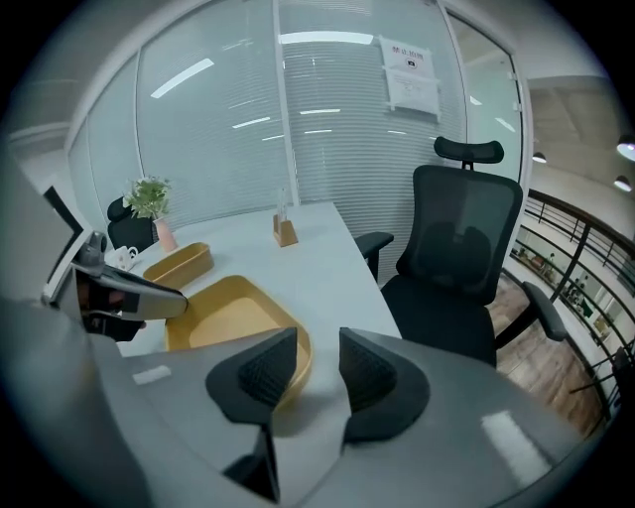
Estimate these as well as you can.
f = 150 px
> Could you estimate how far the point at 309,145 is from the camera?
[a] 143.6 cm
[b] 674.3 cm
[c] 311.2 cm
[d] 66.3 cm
[d] 66.3 cm
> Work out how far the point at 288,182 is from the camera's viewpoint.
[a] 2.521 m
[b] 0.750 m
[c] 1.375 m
[b] 0.750 m
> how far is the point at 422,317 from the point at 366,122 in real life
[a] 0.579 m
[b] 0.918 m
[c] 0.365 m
[b] 0.918 m
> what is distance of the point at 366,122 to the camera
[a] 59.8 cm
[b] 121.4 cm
[a] 59.8 cm
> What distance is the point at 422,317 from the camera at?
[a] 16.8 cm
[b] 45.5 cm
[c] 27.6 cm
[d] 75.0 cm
[b] 45.5 cm
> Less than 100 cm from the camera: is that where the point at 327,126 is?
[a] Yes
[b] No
[a] Yes
